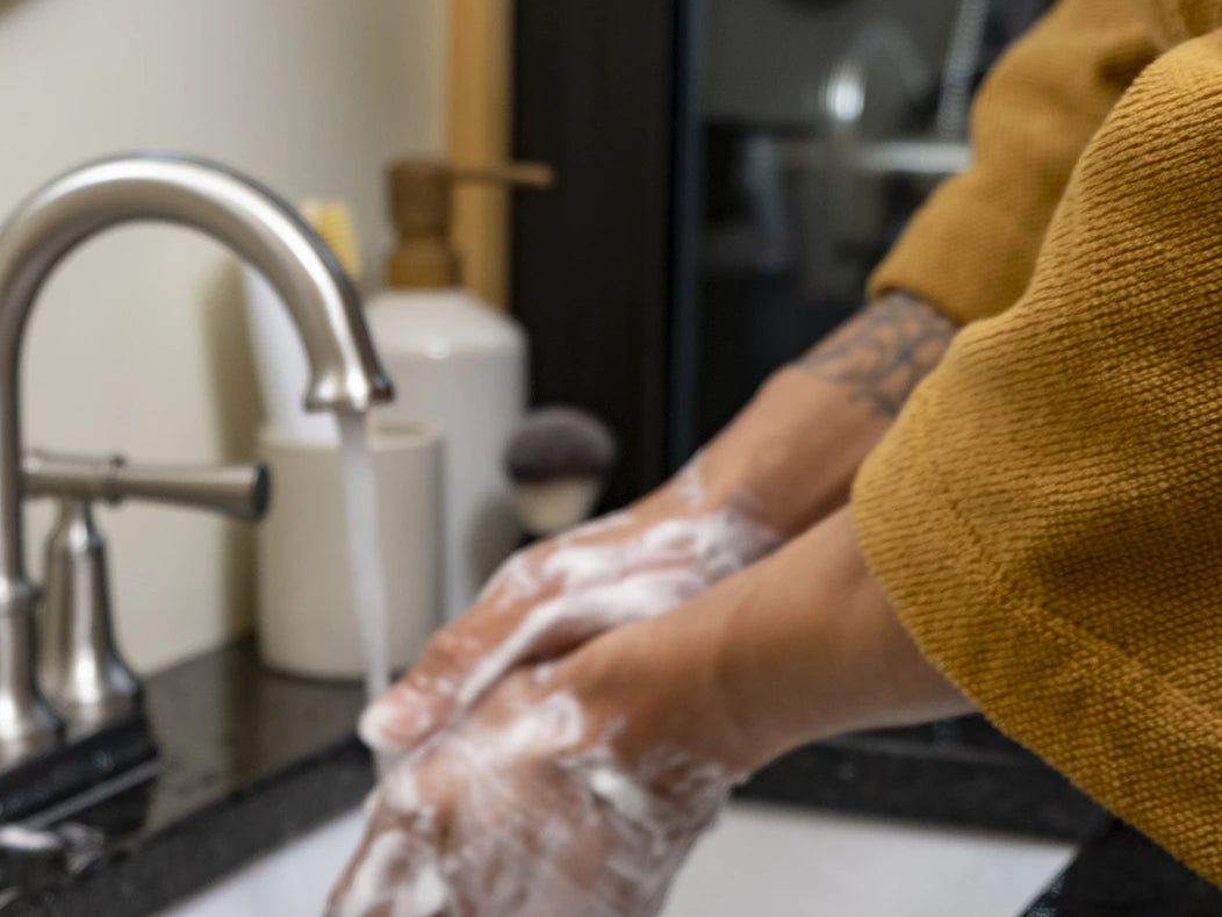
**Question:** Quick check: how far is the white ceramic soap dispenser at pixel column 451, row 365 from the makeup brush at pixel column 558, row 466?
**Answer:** 0.2 feet

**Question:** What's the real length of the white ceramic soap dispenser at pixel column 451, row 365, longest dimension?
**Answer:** 0.6 feet

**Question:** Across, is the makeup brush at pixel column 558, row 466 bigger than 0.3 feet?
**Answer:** no

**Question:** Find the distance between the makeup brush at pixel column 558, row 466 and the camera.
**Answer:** 4.1 feet

